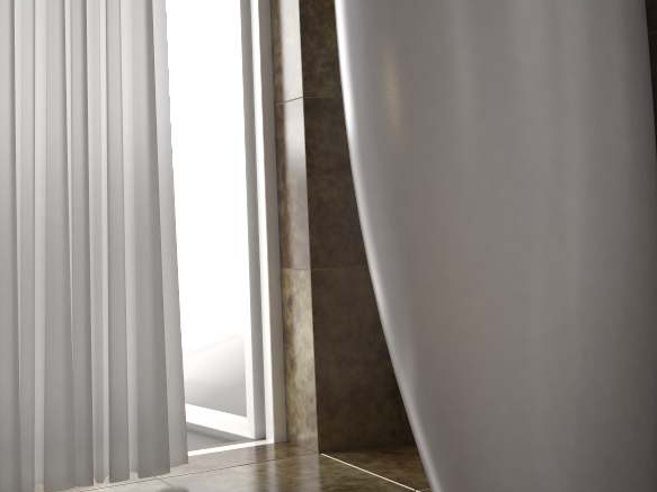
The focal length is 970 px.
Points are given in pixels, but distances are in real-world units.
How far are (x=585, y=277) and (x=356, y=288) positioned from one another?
84 cm

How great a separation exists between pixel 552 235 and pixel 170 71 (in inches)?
56.4

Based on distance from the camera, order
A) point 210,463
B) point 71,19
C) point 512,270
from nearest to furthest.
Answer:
point 512,270
point 71,19
point 210,463

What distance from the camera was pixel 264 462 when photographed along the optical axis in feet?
6.47

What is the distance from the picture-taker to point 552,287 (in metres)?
1.27

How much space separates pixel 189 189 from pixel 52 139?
696 mm

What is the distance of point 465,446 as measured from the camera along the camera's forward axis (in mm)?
1349

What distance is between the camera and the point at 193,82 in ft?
7.75

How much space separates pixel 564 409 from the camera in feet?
4.30

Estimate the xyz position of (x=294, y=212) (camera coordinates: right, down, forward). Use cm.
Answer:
(-7, -7, 207)

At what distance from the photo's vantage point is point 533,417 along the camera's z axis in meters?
1.31

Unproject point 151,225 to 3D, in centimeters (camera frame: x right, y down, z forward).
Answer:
(-32, -4, 179)

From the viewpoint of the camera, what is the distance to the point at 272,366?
2138 mm

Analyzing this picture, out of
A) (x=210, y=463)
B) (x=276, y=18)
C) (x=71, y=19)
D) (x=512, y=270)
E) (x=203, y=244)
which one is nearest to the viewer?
(x=512, y=270)

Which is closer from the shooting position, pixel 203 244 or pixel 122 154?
pixel 122 154

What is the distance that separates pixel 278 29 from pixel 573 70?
3.23 feet

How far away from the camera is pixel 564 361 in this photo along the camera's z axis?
1297 mm

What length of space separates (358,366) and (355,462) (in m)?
0.21

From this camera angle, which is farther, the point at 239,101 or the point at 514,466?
the point at 239,101

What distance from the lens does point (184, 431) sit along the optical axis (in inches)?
73.6

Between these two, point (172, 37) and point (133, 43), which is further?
point (172, 37)

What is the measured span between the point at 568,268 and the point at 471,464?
29 cm

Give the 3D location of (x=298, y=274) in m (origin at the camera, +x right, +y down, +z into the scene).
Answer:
(-0.06, 0.06, 2.07)
